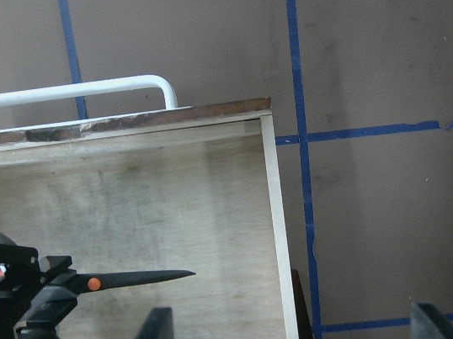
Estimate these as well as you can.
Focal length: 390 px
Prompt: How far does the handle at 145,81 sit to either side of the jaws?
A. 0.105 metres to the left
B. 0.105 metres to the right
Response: A

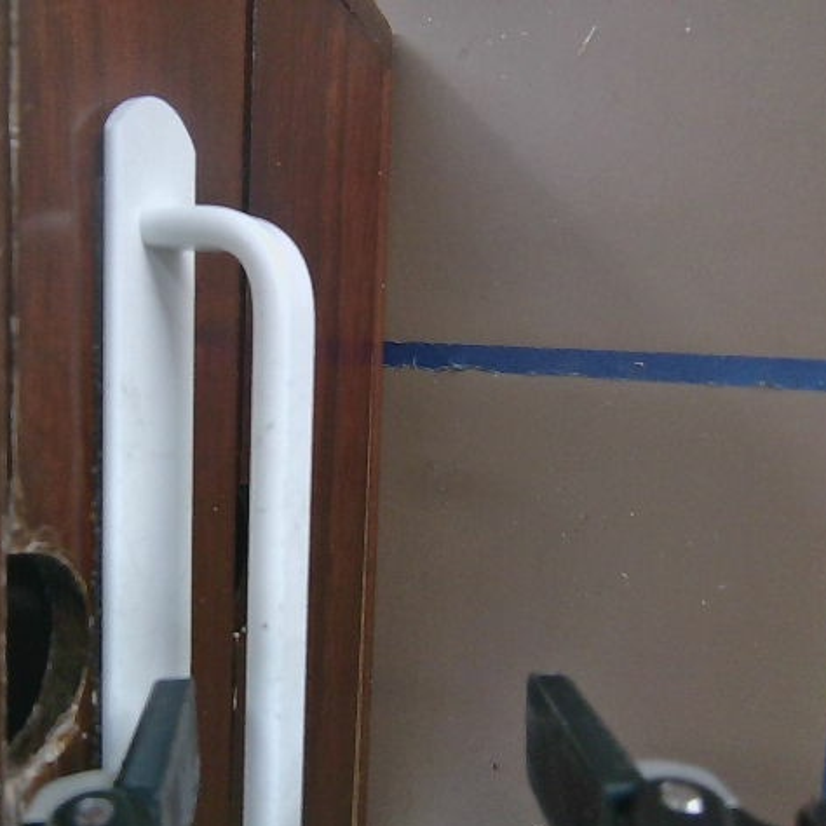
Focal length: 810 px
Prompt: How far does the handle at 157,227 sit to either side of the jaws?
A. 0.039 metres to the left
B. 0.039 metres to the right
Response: A

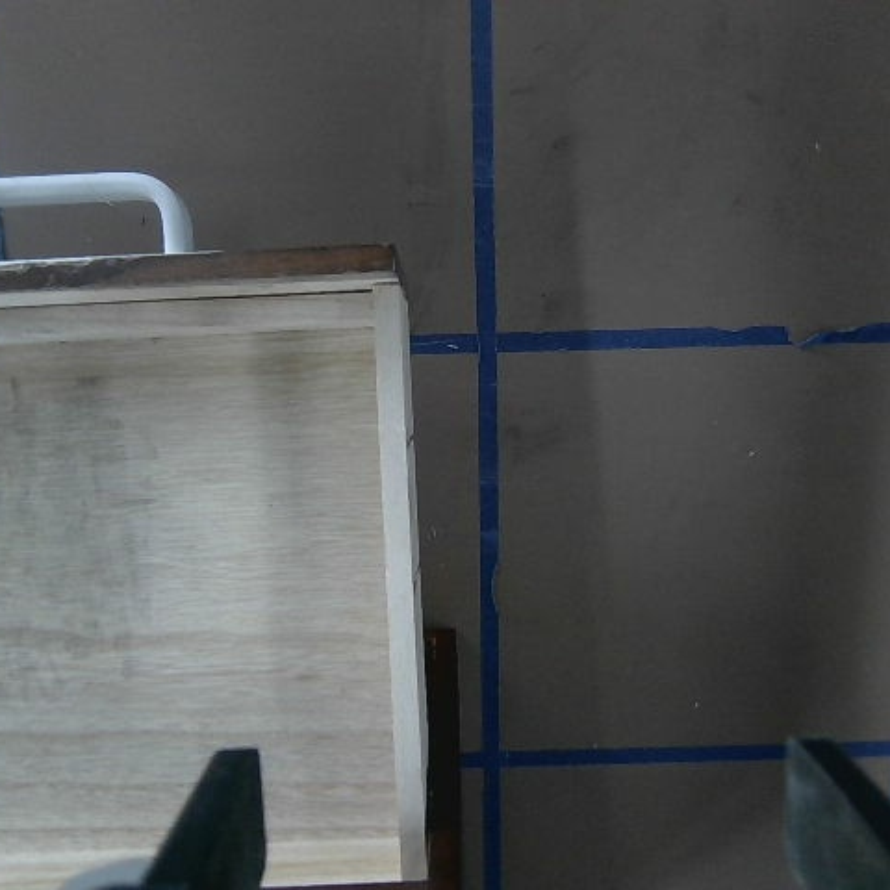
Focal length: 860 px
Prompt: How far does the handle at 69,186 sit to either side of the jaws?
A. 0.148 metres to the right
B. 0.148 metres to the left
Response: B

